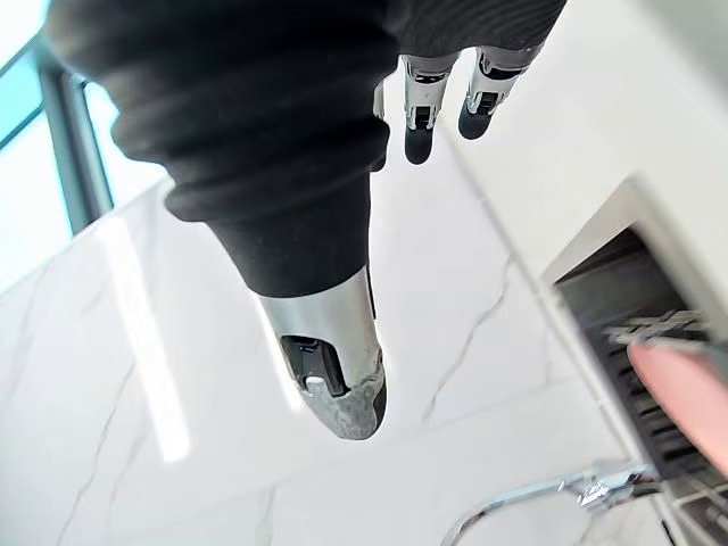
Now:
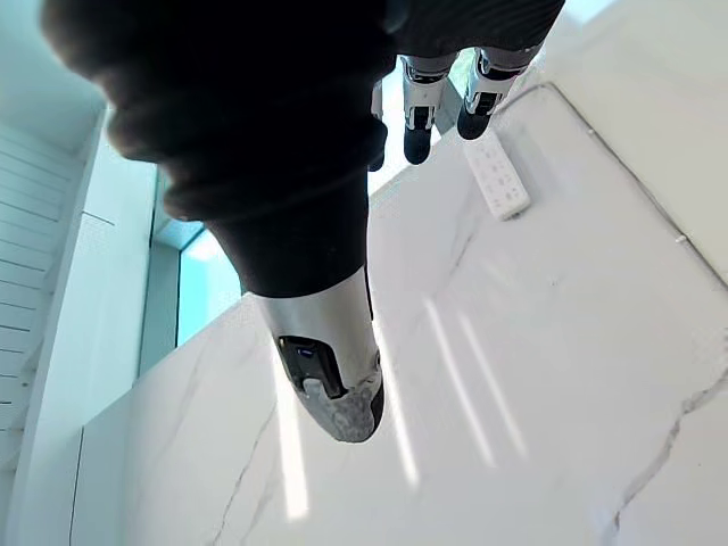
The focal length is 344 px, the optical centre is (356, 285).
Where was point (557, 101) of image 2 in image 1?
hidden
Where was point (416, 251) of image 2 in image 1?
hidden
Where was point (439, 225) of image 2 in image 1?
hidden
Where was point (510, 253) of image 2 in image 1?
hidden
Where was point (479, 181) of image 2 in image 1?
hidden
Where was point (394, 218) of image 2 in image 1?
hidden
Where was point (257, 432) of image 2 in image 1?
[120, 381]
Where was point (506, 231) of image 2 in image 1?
hidden
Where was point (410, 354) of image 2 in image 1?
hidden
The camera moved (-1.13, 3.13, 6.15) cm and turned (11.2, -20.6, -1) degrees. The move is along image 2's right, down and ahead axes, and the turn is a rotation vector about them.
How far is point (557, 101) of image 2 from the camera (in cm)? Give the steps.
In image 1: hidden, so can't triangulate
Depth by eye ≈ 67.1 cm
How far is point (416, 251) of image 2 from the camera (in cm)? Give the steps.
In image 1: hidden, so can't triangulate
Depth by eye ≈ 80.9 cm
